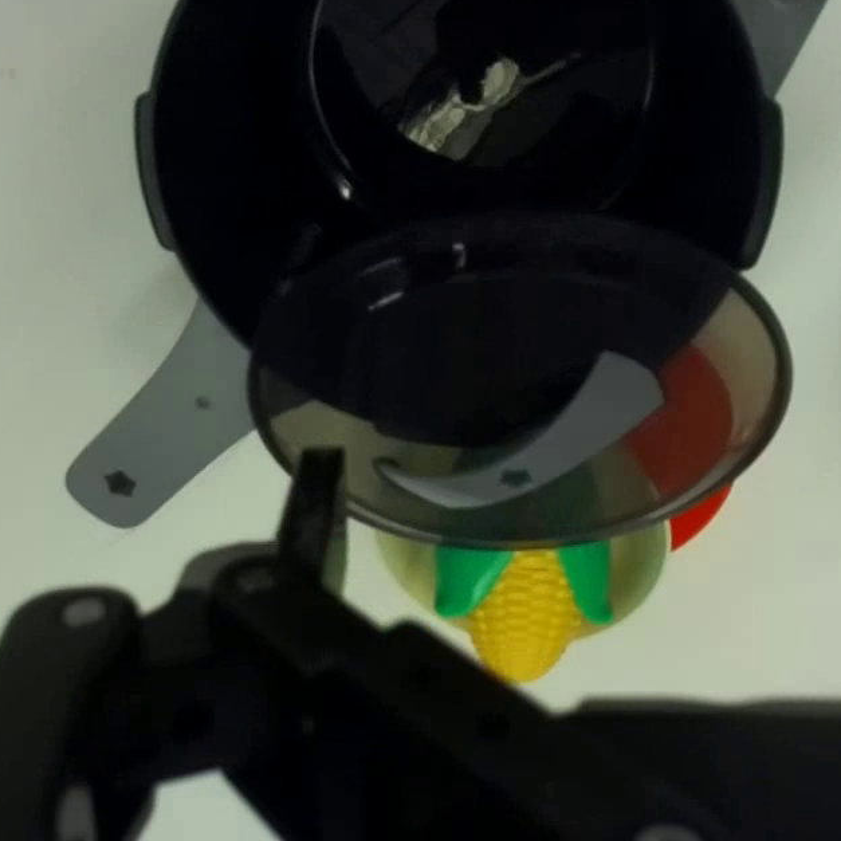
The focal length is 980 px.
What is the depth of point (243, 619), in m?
0.108
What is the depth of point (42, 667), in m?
0.100
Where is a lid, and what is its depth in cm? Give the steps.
Location: (507, 349)
Edges: (251, 380), (789, 380)
Apparent size = 789 − 251 = 538 px
True size ≈ 10.6 cm
Depth = focal length × true size ÷ apparent size = 980 × 10.6 ÷ 538 = 19.3 cm
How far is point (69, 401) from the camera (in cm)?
32.1
